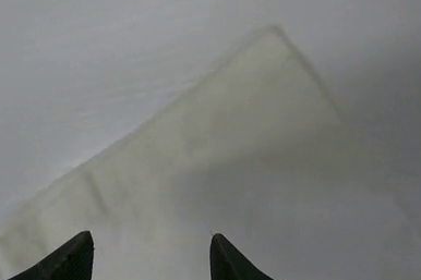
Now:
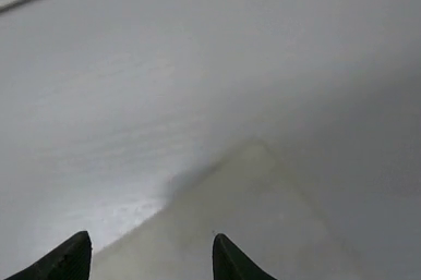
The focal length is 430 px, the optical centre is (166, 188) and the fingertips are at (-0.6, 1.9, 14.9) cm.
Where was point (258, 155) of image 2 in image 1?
[273, 43]
